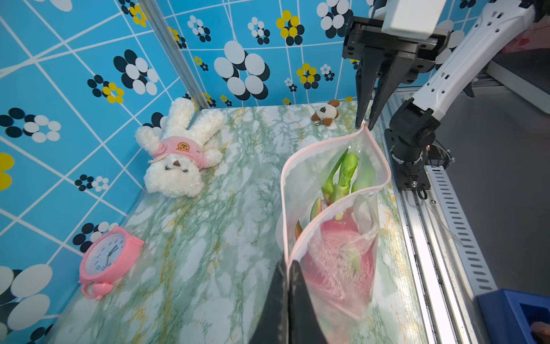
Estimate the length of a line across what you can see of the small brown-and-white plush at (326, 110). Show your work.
True size ≈ 7.0 cm
Edges: (319, 106), (336, 117)
Size in pixels = √((336 − 319)² + (117 − 106)²) = 20 px
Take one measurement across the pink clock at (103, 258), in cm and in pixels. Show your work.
True size ≈ 10.7 cm
Edges: (90, 246), (122, 276)
Size in pixels = √((122 − 90)² + (276 − 246)²) = 44 px
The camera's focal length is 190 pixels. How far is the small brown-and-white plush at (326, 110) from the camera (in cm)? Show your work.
Depth = focal length × true size ÷ size in pixels = 190 × 7.0 ÷ 20 = 66.5 cm
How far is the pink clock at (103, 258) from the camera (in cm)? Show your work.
Depth = focal length × true size ÷ size in pixels = 190 × 10.7 ÷ 44 = 46.2 cm
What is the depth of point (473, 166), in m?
0.48
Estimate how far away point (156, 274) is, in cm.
43.4
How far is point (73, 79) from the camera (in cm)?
45.0
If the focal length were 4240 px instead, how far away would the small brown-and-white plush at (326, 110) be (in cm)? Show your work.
Depth = focal length × true size ÷ size in pixels = 4240 × 7.0 ÷ 20 = 1484.0 cm
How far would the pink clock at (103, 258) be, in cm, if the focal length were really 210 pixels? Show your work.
Depth = focal length × true size ÷ size in pixels = 210 × 10.7 ÷ 44 = 51.1 cm
